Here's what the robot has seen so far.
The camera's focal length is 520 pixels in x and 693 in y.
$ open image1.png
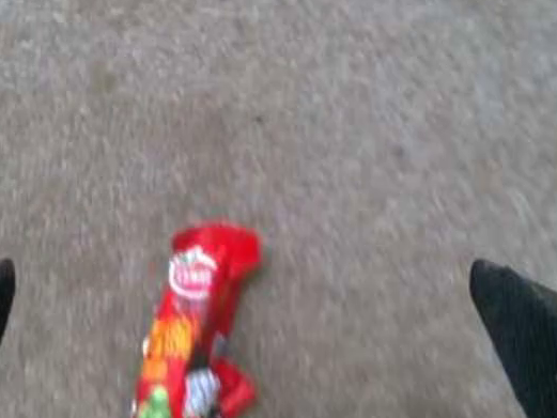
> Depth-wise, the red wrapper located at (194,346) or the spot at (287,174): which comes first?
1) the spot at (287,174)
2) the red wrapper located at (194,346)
2
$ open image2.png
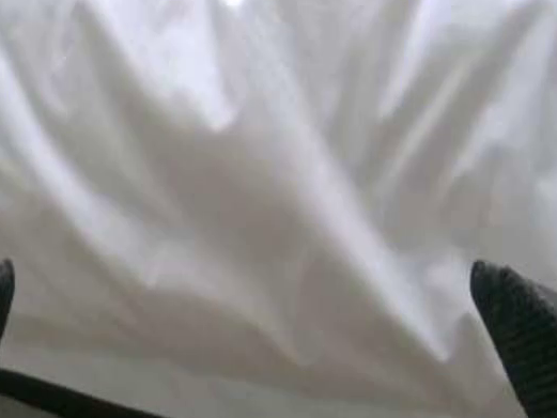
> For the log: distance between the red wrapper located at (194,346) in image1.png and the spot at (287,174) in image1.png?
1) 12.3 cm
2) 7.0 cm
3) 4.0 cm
2
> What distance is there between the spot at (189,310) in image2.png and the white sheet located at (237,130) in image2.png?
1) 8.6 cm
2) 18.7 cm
1
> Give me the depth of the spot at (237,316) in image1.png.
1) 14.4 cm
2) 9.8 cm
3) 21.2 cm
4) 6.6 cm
3
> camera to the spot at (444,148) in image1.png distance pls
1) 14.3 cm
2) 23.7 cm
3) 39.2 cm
2
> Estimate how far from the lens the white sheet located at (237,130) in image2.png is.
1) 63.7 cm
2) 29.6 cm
2
